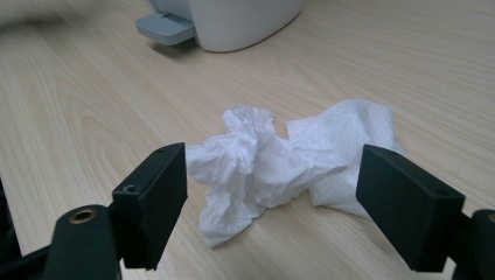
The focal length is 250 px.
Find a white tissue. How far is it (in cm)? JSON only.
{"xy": [257, 167], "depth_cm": 13.6}
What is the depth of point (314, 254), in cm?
13.8
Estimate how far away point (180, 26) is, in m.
0.262
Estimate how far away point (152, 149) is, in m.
0.195
